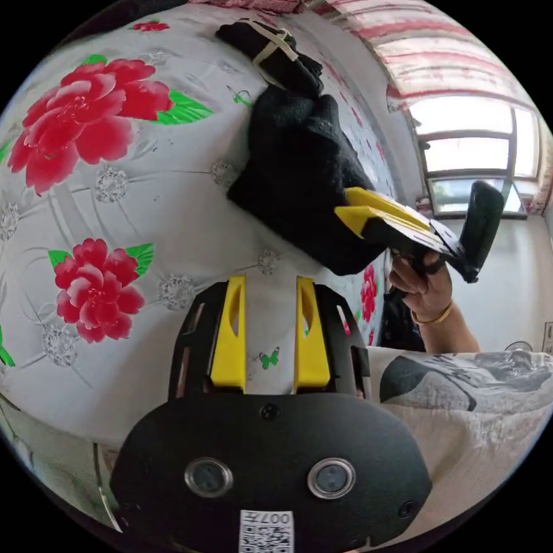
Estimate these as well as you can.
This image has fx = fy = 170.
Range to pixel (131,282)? 10 centimetres or so.
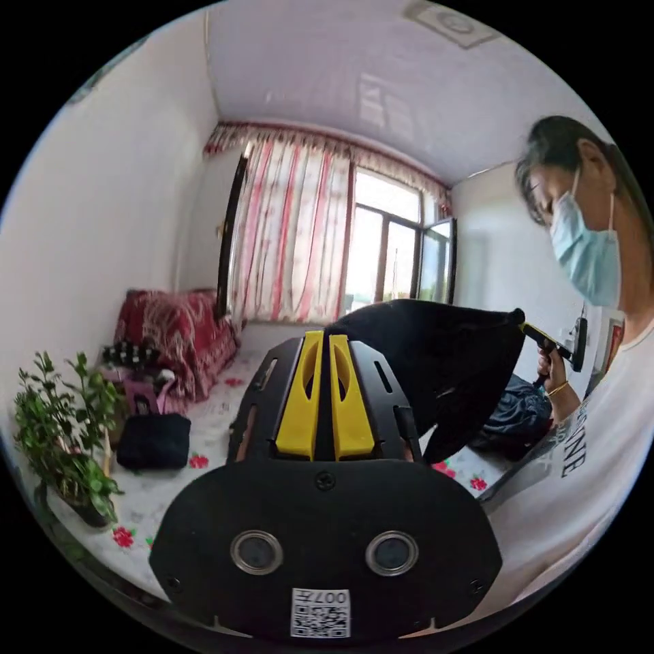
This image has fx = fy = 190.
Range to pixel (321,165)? 155 centimetres or so.
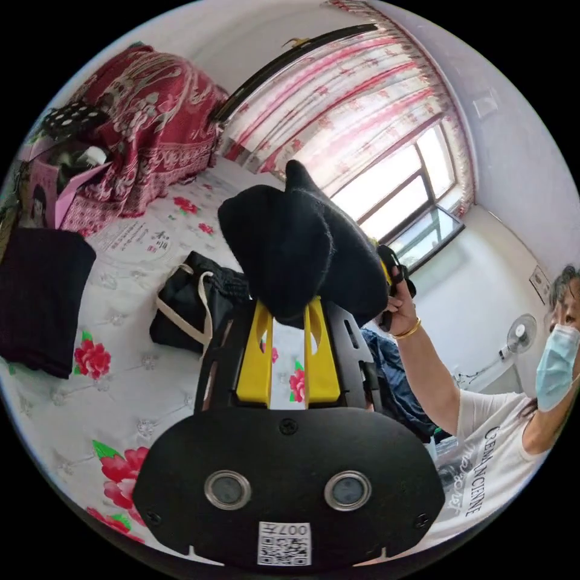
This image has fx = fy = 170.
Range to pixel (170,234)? 47 centimetres or so.
